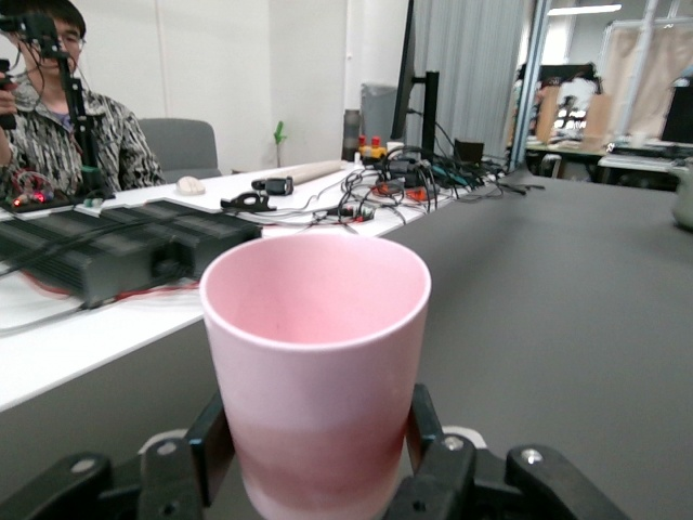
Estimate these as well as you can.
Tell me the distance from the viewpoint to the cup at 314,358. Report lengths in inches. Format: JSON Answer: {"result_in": 3.7}
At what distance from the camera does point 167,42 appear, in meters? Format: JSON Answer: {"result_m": 2.102}
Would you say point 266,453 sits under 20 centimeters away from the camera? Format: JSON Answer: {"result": true}
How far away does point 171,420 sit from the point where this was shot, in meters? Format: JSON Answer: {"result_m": 0.305}
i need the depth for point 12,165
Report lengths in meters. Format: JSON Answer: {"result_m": 1.170}
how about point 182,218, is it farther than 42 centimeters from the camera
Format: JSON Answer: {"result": true}
